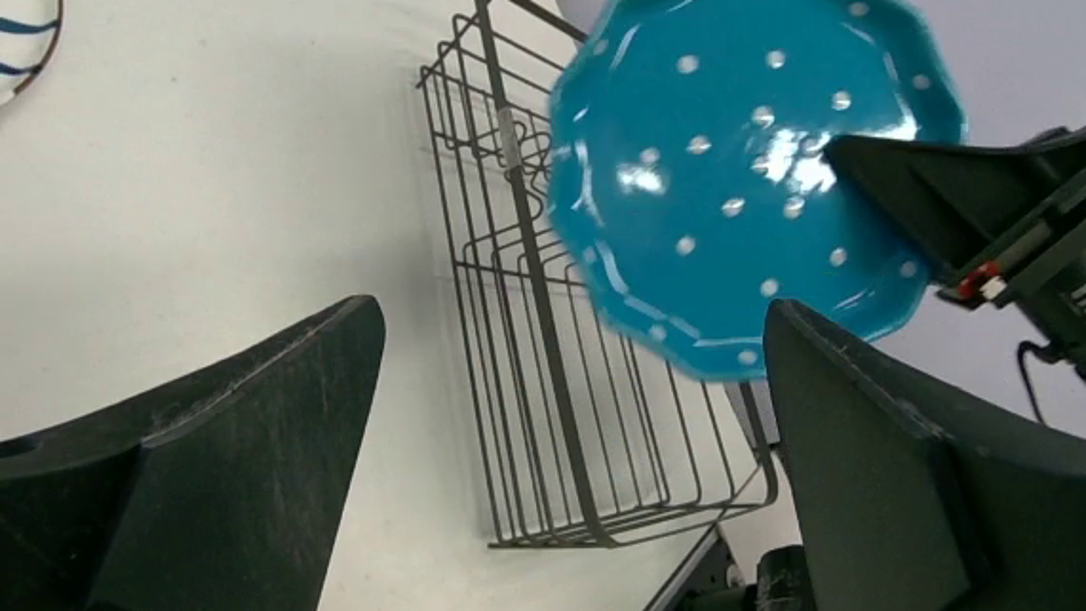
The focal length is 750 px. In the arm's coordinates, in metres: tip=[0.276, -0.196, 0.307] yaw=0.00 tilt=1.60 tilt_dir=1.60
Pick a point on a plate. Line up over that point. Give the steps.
Plate: pixel (698, 206)
Spot straight below the gripper: (2, 580)
Offset right in the picture ≈ 0.125 m
Offset up in the picture ≈ 0.143 m
Picture right, in the arm's axes = (cos(yaw), sin(yaw)) = (cos(0.00), sin(0.00)) = (1.000, 0.000)
Picture up, in the arm's axes = (-sin(yaw), cos(yaw)) = (0.000, 1.000)
Move = offset right * picture right + offset up * picture up = 0.125 * (1.000, 0.000) + 0.143 * (0.000, 1.000) = (0.125, 0.143) m
Goal = tip + move = (0.276, -0.196) + (0.125, 0.143) = (0.401, -0.053) m
Distance to move = sqrt(0.125^2 + 0.143^2) = 0.190 m
Lined up to begin with (within 0.02 m)? 0.190 >= 0.02, so no
